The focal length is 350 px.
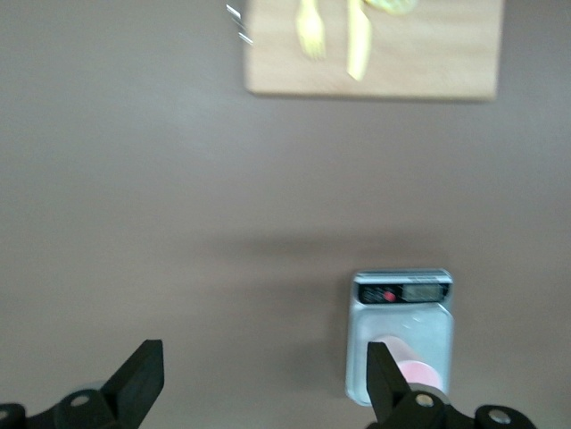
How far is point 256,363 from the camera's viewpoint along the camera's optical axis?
1.699 ft

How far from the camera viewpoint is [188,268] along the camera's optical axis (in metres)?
0.483

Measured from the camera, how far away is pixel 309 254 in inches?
19.43

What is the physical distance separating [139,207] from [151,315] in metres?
0.154

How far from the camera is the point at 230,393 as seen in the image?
0.523 m

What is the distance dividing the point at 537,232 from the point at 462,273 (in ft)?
0.422

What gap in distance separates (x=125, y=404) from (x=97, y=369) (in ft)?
1.537

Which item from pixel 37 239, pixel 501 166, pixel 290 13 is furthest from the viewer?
pixel 501 166

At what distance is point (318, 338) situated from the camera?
1.701ft

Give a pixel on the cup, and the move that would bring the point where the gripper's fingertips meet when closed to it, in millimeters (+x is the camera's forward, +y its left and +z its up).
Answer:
[419, 371], offset (264, -174, -128)

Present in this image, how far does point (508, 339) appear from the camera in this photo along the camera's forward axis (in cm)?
54.4

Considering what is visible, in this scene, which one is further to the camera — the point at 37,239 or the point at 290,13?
the point at 37,239

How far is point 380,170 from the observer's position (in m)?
0.480

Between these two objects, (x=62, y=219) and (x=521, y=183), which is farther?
(x=521, y=183)

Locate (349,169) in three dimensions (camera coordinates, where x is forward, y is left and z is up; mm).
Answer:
(476, -84, 67)

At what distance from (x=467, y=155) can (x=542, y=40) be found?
17.8 centimetres

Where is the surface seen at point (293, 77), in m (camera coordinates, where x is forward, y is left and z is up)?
(0.444, -0.007, 0.181)

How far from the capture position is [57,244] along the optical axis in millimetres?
462
